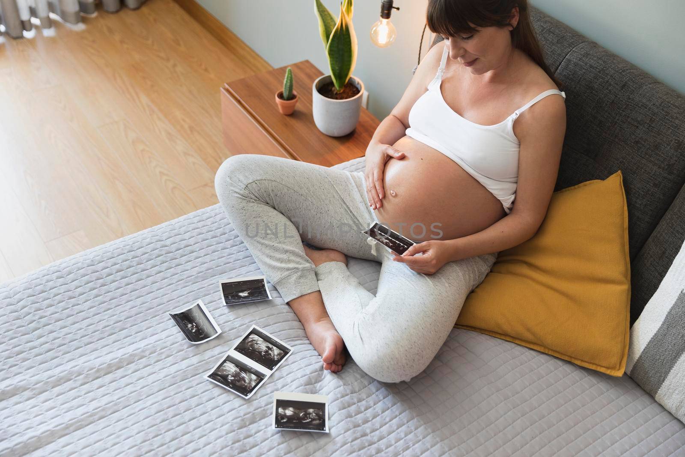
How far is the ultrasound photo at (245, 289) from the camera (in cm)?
141.3
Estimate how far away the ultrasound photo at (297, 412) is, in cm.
118.0
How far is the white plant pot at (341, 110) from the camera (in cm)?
197.6
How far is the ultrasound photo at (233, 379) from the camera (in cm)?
123.5
